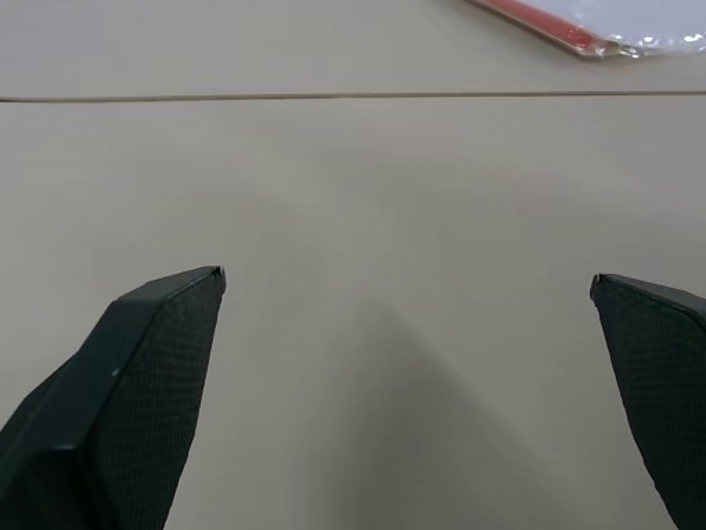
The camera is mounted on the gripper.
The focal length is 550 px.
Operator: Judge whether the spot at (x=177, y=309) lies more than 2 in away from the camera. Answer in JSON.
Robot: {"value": true}
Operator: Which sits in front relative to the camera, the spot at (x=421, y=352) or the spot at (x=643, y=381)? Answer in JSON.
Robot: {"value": "spot at (x=643, y=381)"}
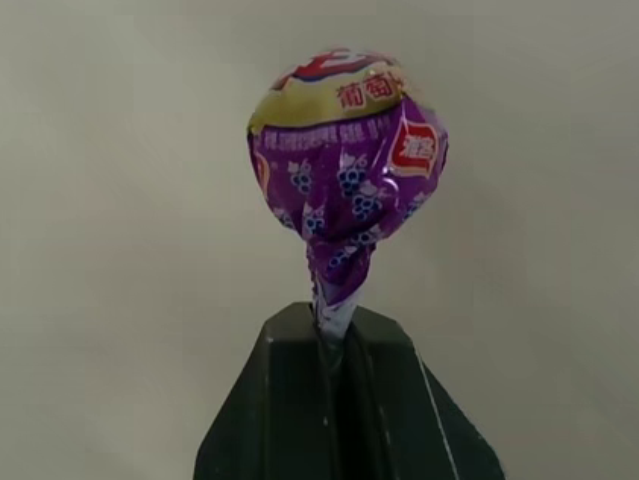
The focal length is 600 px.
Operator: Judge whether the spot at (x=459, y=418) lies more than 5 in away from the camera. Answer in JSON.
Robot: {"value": false}
